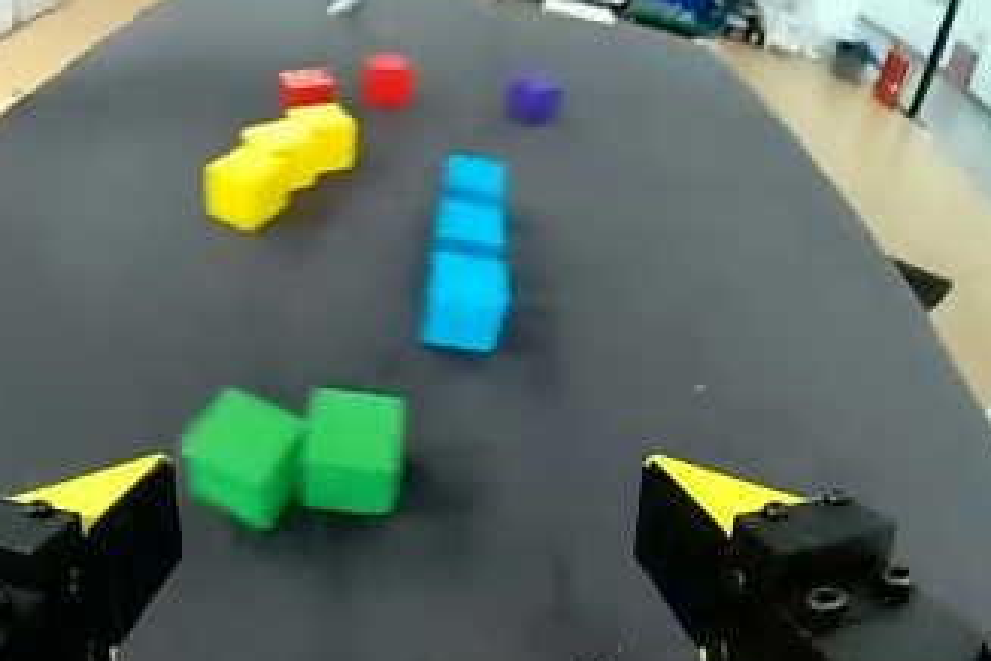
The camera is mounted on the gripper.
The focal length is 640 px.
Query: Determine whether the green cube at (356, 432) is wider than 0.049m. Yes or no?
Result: No
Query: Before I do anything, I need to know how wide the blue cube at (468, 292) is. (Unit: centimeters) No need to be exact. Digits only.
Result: 3
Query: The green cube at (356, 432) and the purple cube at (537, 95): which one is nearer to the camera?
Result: green cube
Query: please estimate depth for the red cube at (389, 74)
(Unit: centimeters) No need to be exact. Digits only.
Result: 46
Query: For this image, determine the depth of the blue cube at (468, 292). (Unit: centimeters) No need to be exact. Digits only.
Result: 27
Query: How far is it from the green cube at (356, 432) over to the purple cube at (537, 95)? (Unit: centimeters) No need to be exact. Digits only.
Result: 33
